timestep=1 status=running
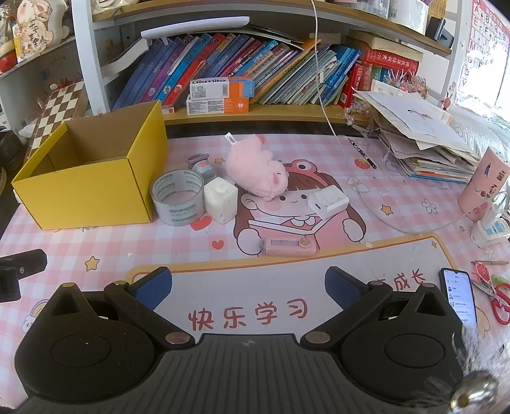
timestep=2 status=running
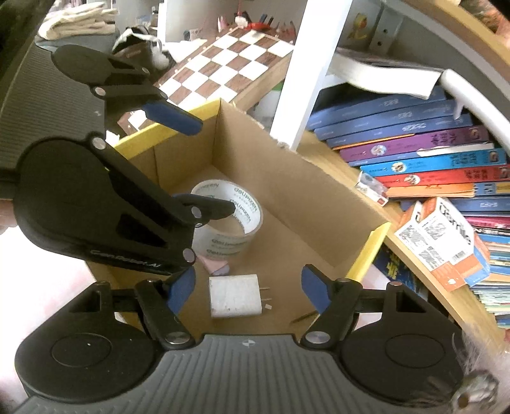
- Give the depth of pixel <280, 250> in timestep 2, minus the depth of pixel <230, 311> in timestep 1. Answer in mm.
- 42 mm
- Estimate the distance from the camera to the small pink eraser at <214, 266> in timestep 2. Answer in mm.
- 252 mm
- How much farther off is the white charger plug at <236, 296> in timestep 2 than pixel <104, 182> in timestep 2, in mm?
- 144 mm
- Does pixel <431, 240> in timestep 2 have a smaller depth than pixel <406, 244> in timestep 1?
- Yes
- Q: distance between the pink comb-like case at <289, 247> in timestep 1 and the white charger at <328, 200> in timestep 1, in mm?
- 103 mm
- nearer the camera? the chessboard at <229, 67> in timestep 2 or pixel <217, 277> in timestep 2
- Pixel <217, 277> in timestep 2
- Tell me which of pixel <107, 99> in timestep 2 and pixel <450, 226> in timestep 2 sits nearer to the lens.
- Pixel <107, 99> in timestep 2
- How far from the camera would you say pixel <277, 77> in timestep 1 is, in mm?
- 508 mm
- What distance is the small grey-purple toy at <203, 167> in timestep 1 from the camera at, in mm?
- 376 mm
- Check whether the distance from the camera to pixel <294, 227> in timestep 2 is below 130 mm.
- No
